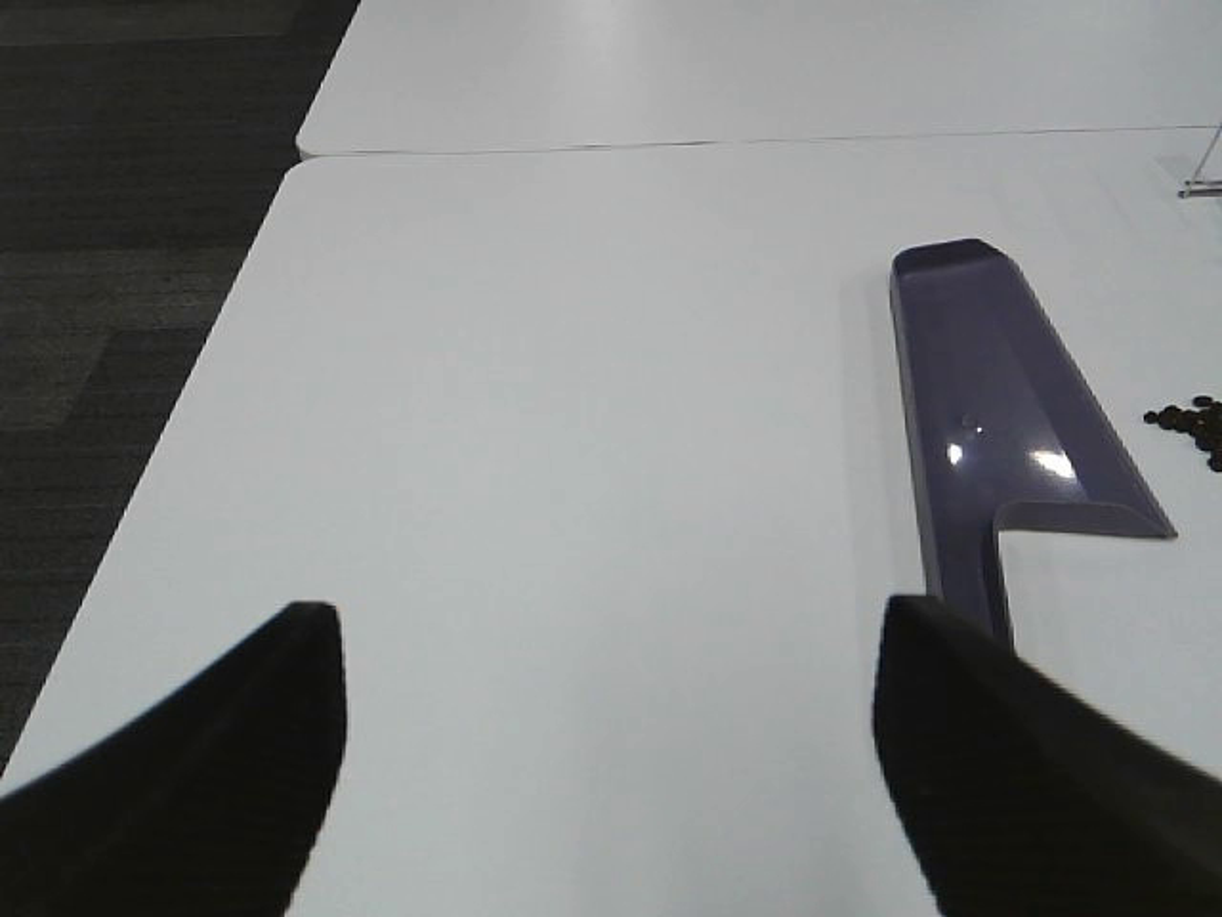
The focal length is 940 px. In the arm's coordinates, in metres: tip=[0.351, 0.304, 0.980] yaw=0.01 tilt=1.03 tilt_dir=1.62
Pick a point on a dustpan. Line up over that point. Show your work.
Dustpan: pixel (1003, 409)
Going straight down, the gripper lands: below the image
Error right in the image ≈ 0.185 m
Error up in the image ≈ 0.242 m
Image right, in the arm's axes = (cos(yaw), sin(yaw)) = (cos(0.01), sin(0.01)) = (1.000, 0.010)
Image up, in the arm's axes = (-sin(yaw), cos(yaw)) = (-0.010, 1.000)
Move = error right × image right + error up × image up = 0.185 × (1.000, 0.010) + 0.242 × (-0.010, 1.000) = (0.183, 0.244) m
New position = tip + move = (0.351, 0.304) + (0.183, 0.244) = (0.534, 0.548) m
Distance to move = √(0.183² + 0.244²) = 0.305 m
Already lined up (within 0.02 m)? 0.305 ≥ 0.02, so no
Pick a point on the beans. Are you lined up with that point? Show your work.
Beans: pixel (1192, 425)
Going straight down, the gripper lands: below the image
Error right in the image ≈ 0.276 m
Error up in the image ≈ 0.235 m
Image right, in the arm's axes = (cos(yaw), sin(yaw)) = (cos(0.01), sin(0.01)) = (1.000, 0.010)
Image up, in the arm's axes = (-sin(yaw), cos(yaw)) = (-0.010, 1.000)
Move = error right × image right + error up × image up = 0.276 × (1.000, 0.010) + 0.235 × (-0.010, 1.000) = (0.274, 0.238) m
New position = tip + move = (0.351, 0.304) + (0.274, 0.238) = (0.625, 0.542) m
Distance to move = √(0.274² + 0.238²) = 0.363 m
Lined up (within 0.02 m)? 0.363 ≥ 0.02, so no
